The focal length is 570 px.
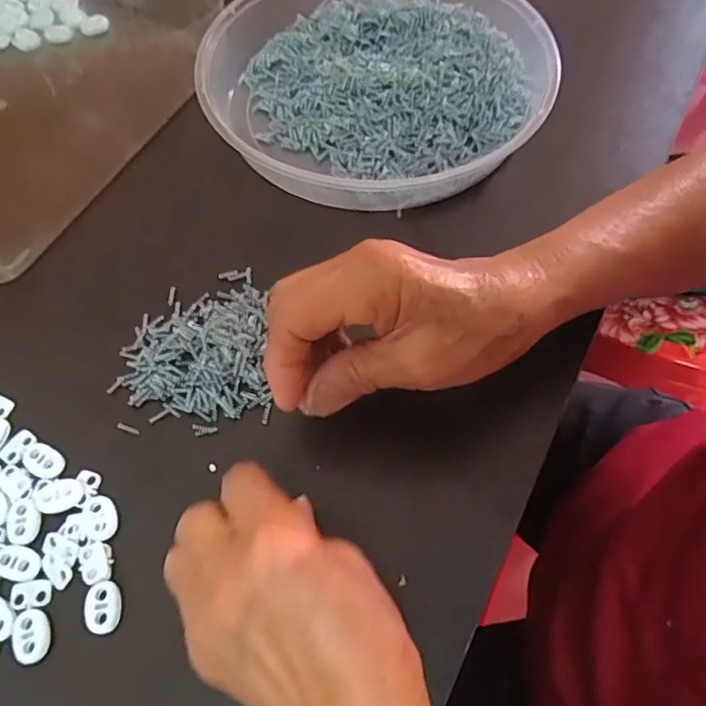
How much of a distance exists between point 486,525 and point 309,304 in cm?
14.5

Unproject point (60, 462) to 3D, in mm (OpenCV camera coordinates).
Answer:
(-152, 57, 292)

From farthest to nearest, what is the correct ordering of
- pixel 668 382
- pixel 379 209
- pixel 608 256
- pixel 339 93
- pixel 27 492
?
pixel 668 382 > pixel 339 93 > pixel 379 209 > pixel 27 492 > pixel 608 256

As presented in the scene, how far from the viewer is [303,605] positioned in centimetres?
18.7

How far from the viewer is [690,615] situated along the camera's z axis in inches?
9.74

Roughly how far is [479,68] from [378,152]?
0.096m

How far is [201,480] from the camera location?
0.942 feet

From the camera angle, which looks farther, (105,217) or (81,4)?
(81,4)

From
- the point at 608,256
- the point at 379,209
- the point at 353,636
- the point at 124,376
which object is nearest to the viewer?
the point at 353,636

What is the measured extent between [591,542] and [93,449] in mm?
303

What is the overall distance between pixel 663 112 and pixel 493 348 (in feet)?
0.960

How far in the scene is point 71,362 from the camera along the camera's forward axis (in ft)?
1.069

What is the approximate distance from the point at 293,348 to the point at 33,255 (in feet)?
0.759

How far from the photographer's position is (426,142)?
39.1 cm

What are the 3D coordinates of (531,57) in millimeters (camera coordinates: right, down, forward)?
(123, -203, 405)

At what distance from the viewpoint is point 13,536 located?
0.893 ft

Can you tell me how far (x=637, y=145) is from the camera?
1.309 feet

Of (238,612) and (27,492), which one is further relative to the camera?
(27,492)

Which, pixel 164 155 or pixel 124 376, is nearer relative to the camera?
pixel 124 376

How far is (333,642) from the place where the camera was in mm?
186

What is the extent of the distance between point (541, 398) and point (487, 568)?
0.094 metres

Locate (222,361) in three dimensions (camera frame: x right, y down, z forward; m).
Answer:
(-0.072, 0.005, 0.310)

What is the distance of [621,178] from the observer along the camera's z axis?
1.288ft
